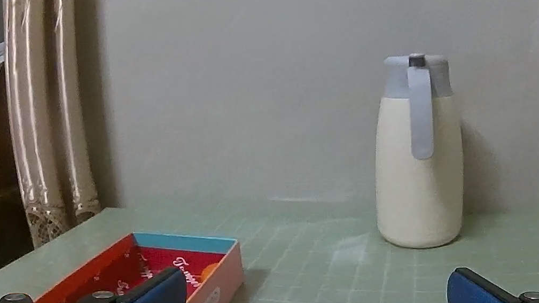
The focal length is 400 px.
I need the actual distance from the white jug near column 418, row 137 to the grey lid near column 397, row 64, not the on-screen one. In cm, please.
Looks like 11.0 cm.
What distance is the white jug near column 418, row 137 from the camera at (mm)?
About 470 mm from the camera.
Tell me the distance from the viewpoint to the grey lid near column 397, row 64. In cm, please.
That's 51.3 cm.
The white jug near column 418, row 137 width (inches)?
roughly 4.8 in
